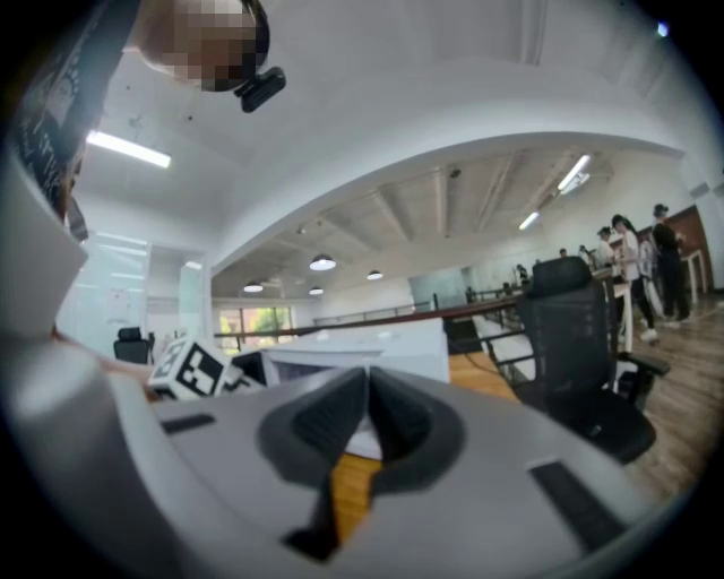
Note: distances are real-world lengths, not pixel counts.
Can you estimate how far the spot at pixel (333, 359) is from the spot at pixel (402, 278)?
4.84m
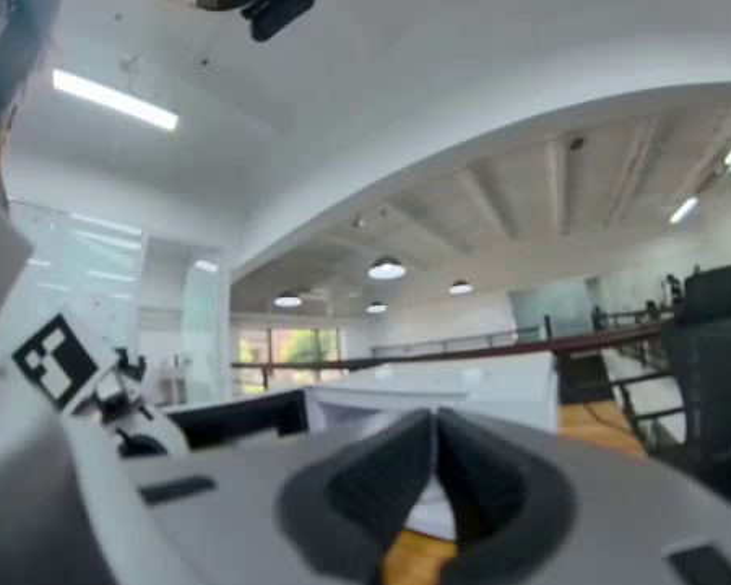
Can you estimate how far the spot at pixel (480, 306) is from the spot at pixel (319, 160)?
4.00m
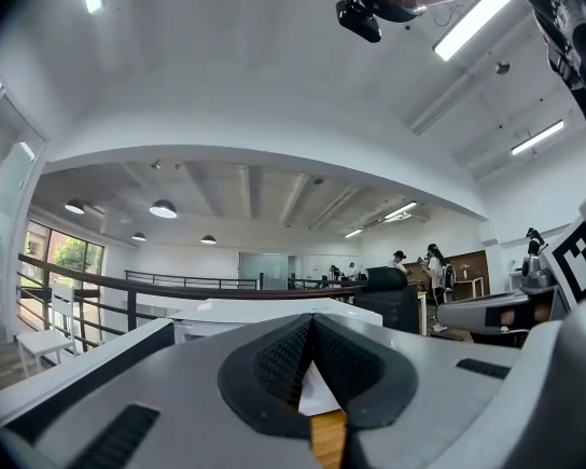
Can you estimate how far the spot at pixel (317, 245) is from the spot at pixel (175, 259)?
4.45m
